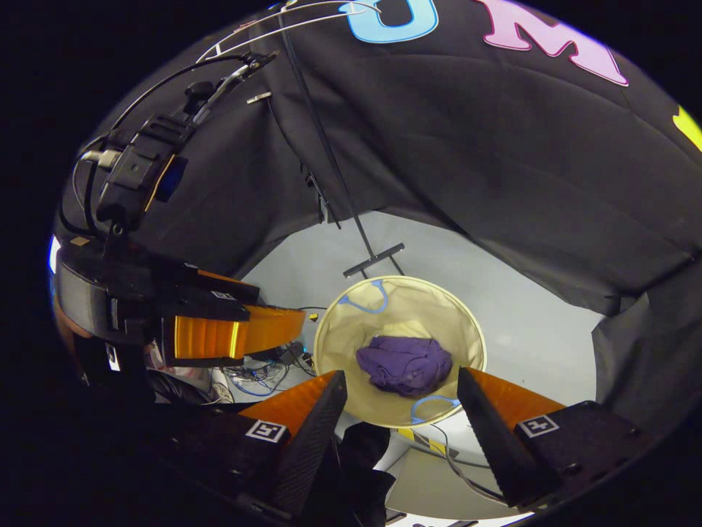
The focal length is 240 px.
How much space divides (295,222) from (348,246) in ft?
1.259

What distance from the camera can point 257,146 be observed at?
2.817ft

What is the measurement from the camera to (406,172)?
0.763 m

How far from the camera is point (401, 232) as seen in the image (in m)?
0.969

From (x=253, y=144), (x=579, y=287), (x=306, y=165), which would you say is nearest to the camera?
(x=579, y=287)

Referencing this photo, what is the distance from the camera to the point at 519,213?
583 millimetres

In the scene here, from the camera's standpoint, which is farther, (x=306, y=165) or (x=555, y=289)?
(x=306, y=165)

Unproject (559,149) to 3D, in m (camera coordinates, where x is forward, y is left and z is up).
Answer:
(0.333, -0.491, 0.338)

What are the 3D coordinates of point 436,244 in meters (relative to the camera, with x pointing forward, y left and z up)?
(0.871, -0.335, 0.089)

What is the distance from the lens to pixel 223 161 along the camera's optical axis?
33.23 inches

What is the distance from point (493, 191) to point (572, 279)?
0.476 meters

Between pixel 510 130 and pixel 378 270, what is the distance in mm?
744

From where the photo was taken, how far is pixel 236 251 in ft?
4.252

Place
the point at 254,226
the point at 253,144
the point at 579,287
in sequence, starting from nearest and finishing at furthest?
the point at 579,287 → the point at 253,144 → the point at 254,226

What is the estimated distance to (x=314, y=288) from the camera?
1.064m

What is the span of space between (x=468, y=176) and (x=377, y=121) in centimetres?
37.1

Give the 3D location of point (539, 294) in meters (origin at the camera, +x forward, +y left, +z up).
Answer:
(0.613, -0.648, -0.123)

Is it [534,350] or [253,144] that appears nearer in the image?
[534,350]

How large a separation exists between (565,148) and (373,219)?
0.861 metres

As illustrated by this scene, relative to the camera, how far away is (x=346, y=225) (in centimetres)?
115.0

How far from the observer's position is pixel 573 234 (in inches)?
18.74

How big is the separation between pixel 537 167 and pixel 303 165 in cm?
96.2

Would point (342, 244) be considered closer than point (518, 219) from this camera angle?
No
